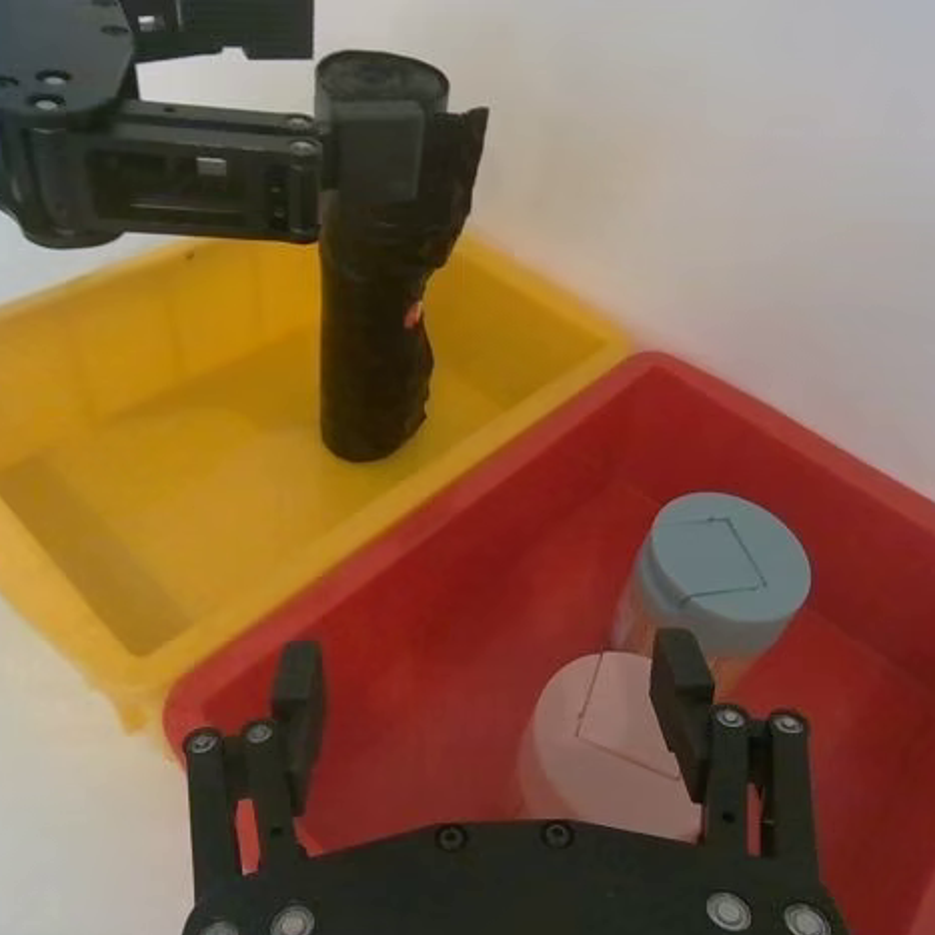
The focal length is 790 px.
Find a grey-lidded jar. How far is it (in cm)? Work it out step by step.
Pixel: (727, 569)
Edge pixels: (651, 529), (793, 618)
Size in the image = sqrt((793 - 651)^2 + (618 - 529)^2) = 168 px
Actual size ≈ 4.7 cm
Depth = focal length * actual size / size in the image = 790 * 4.7 / 168 = 22.1 cm
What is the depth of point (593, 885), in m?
0.103
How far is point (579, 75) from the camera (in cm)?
31.8
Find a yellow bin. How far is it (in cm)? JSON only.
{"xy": [51, 503], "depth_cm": 32.4}
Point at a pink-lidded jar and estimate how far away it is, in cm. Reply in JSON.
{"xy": [599, 733], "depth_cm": 19.4}
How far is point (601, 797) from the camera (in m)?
0.184
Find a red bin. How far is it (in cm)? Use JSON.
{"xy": [931, 663], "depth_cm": 29.8}
